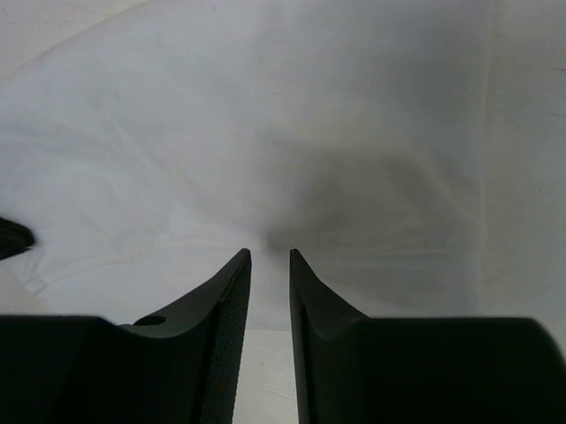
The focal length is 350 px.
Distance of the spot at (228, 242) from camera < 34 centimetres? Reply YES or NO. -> YES.
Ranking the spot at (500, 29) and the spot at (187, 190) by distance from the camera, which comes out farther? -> It's the spot at (187, 190).
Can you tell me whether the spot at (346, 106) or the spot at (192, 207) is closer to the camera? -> That would be the spot at (346, 106).
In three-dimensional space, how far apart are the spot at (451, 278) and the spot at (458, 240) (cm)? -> Best guess: 2.3 centimetres.
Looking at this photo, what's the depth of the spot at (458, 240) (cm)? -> Somewhere near 15.6 centimetres.
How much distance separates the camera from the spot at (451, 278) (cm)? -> Close to 16.8 centimetres.
